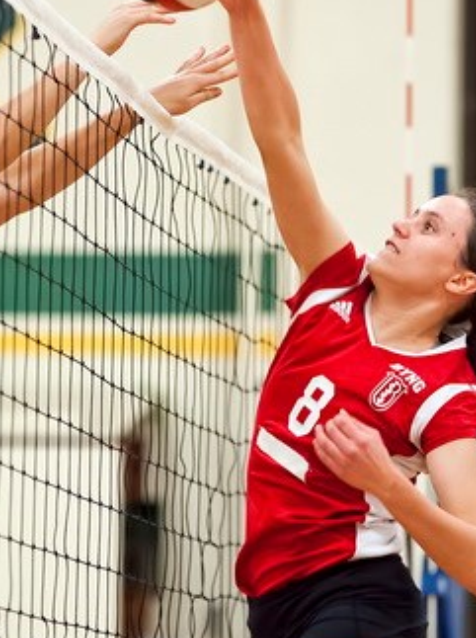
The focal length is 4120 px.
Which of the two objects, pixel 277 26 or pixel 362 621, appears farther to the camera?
pixel 277 26

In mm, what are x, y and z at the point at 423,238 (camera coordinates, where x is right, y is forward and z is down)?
(410, 9097, -179)

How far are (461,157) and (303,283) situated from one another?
11534 millimetres

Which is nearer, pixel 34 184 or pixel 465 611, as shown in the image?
pixel 34 184

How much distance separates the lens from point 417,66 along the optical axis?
20.8m

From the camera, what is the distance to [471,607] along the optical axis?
2065 centimetres

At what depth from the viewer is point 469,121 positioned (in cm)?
2078

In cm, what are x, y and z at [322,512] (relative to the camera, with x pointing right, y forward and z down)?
(18, 880, 41)

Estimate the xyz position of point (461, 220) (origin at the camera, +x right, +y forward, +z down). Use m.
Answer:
(0.50, 9.23, -0.22)

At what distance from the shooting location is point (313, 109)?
67.7 ft

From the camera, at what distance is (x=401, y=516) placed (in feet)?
27.4

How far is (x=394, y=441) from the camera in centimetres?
888

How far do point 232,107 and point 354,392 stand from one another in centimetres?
1176

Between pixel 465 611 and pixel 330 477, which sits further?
pixel 465 611

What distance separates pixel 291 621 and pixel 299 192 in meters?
0.96

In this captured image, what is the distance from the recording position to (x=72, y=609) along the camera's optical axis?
15317 millimetres

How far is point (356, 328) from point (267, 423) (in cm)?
29

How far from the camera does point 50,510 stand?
752 inches

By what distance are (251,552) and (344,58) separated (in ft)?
39.1

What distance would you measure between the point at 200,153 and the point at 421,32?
10.0 meters

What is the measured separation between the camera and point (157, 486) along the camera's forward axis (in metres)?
18.8
